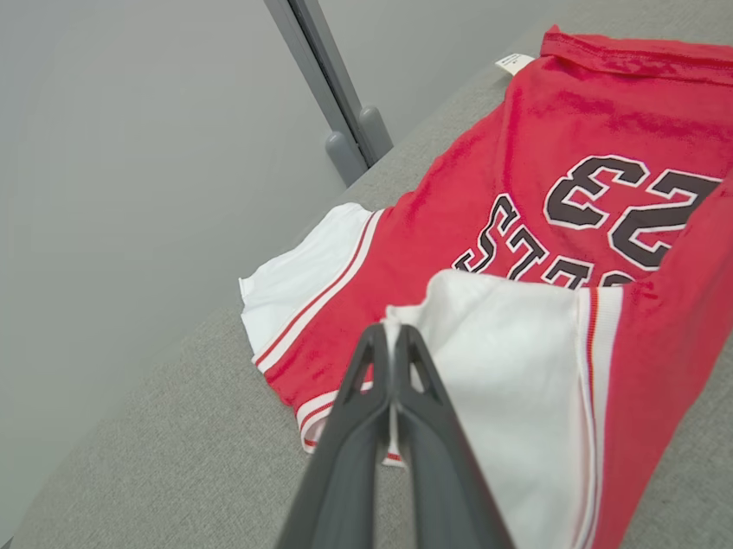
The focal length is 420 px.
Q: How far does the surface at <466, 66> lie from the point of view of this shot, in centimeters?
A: 75.9
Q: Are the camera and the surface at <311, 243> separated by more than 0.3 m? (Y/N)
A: Y
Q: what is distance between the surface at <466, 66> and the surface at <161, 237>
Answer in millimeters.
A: 578
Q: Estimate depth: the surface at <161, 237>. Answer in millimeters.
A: 596
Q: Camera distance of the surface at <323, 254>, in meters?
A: 0.343
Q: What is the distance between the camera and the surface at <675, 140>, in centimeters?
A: 26.3
